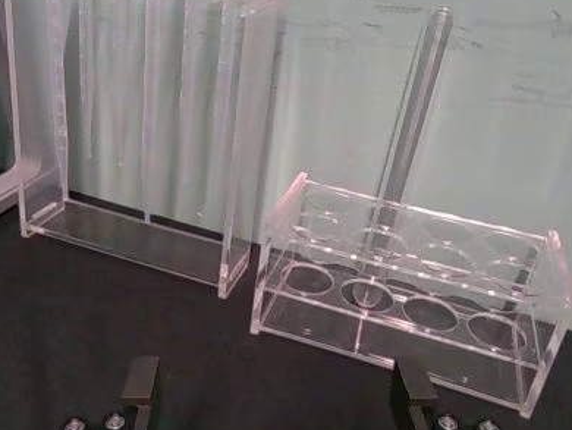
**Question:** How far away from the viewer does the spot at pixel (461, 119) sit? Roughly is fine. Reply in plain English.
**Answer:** Close to 35 centimeters.

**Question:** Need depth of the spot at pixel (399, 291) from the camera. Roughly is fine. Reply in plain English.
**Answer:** Roughly 37 centimeters from the viewpoint.

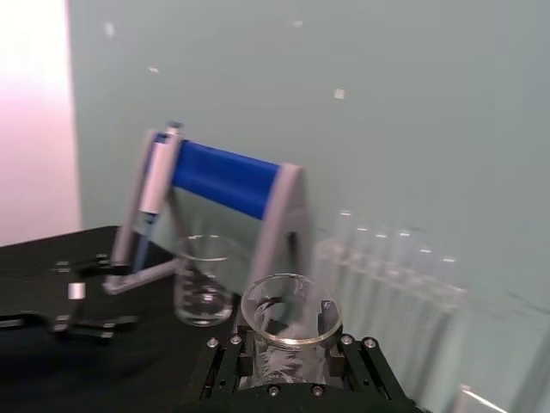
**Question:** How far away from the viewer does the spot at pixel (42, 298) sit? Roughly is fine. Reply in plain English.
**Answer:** Close to 33 centimeters.

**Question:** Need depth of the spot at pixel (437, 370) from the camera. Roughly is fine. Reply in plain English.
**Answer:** Roughly 41 centimeters from the viewpoint.

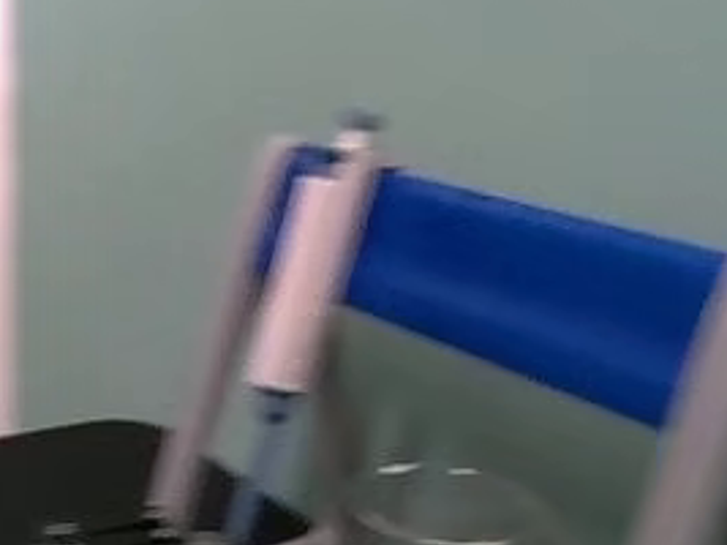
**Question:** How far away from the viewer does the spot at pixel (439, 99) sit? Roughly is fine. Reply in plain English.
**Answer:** Close to 62 centimeters.

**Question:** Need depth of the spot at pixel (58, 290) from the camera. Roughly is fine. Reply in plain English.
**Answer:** Roughly 101 centimeters from the viewpoint.

